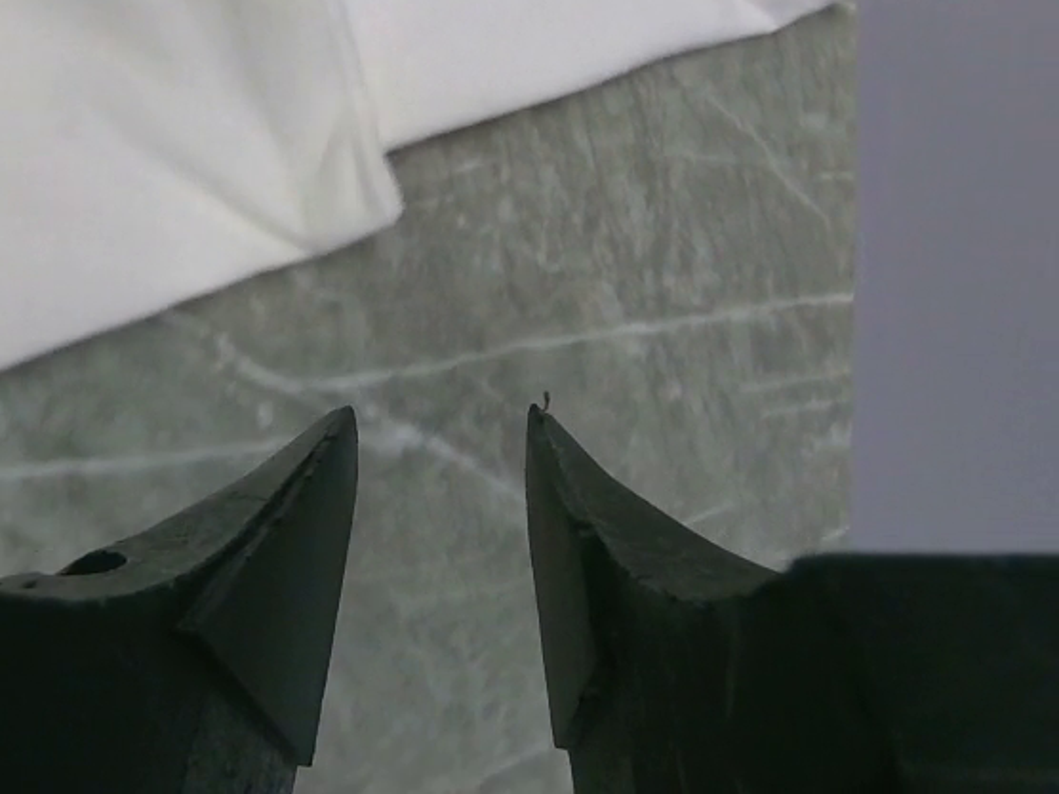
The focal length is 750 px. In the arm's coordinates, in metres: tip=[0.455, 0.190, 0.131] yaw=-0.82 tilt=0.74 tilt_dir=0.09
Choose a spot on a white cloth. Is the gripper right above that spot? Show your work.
White cloth: pixel (126, 101)
Going straight down, the gripper lands at: (273, 292)
Error right in the picture ≈ -0.038 m
Error up in the picture ≈ 0.062 m
Picture right, in the arm's axes = (cos(yaw), sin(yaw)) = (cos(-0.82), sin(-0.82)) = (0.682, -0.731)
Picture up, in the arm's axes = (-sin(yaw), cos(yaw)) = (0.731, 0.682)
Move = error right × picture right + error up × picture up = -0.038 × (0.682, -0.731) + 0.062 × (0.731, 0.682) = (0.019, 0.070) m
Target = tip + move = (0.455, 0.190) + (0.019, 0.070) = (0.474, 0.260) m
Length of the move = √(0.019² + 0.070²) = 0.073 m
Lined up (within 0.02 m)? 0.073 ≥ 0.02, so no
